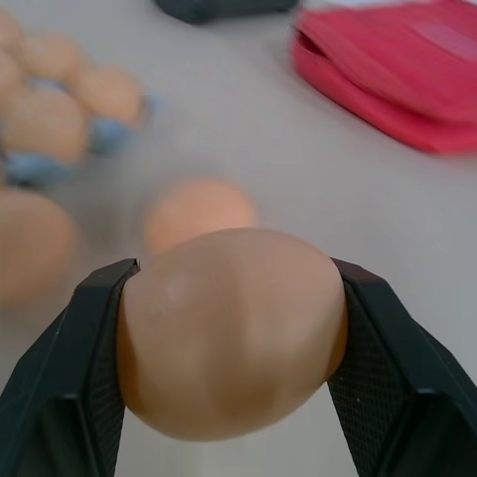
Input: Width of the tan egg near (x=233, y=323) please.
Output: Around 4.3 centimetres across.
